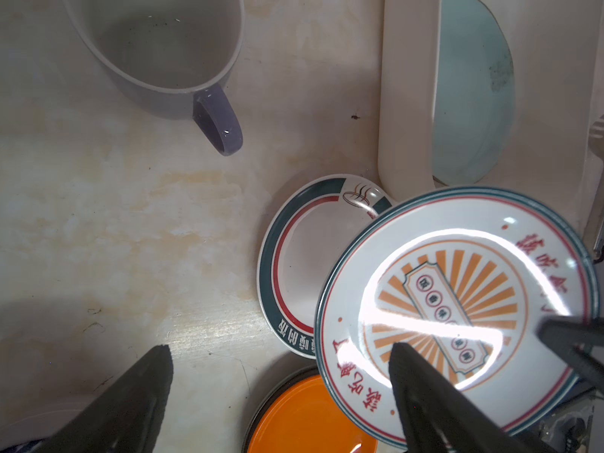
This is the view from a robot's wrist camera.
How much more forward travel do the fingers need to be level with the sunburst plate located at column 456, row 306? 7.1cm
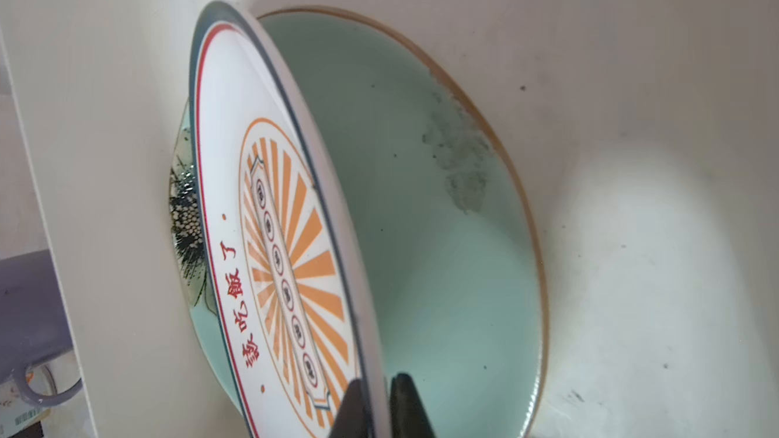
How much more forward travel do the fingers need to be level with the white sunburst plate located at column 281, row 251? 6.6cm
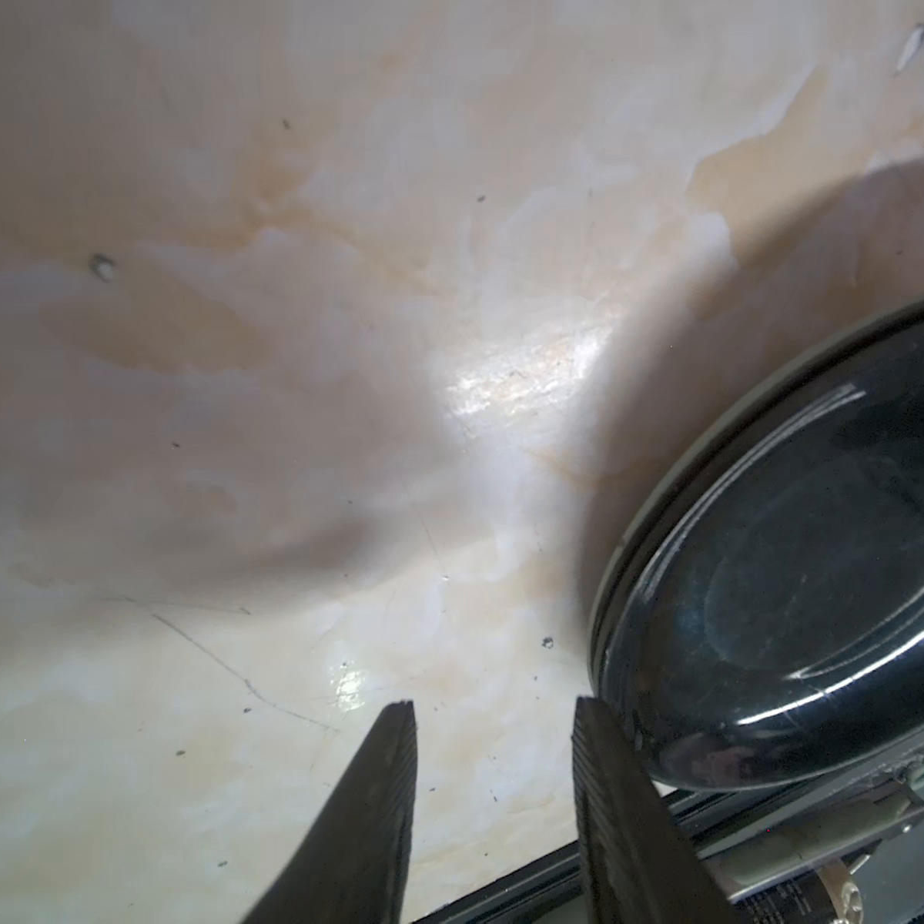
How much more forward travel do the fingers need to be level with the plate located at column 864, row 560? 5.6cm
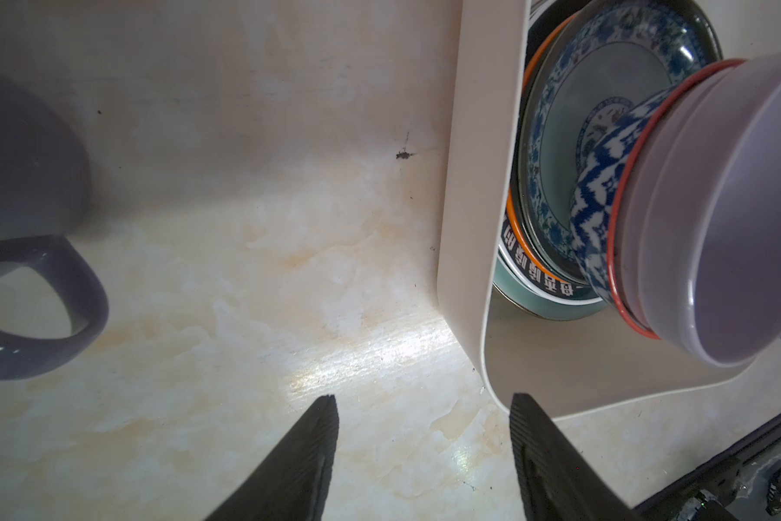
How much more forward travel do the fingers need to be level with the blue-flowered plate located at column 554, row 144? 11.3cm
